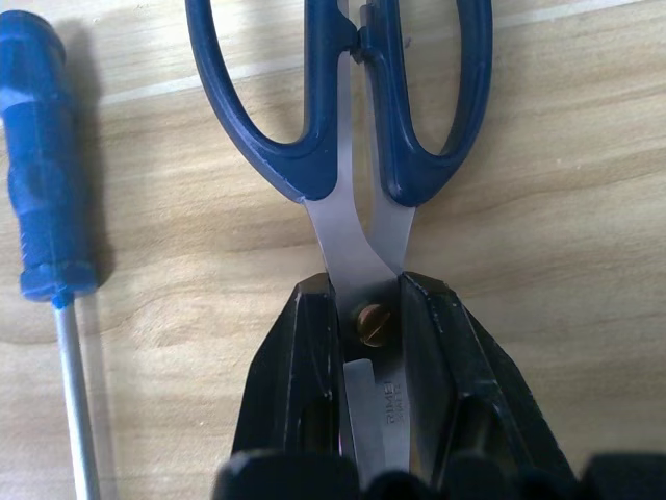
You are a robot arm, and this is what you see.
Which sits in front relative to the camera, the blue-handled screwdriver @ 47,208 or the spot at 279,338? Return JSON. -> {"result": "spot at 279,338"}
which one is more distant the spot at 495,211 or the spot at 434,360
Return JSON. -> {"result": "spot at 495,211"}
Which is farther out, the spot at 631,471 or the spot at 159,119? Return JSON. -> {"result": "spot at 159,119"}
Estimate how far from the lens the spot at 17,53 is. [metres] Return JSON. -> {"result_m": 0.118}
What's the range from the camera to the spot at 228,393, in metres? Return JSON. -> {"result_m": 0.119}
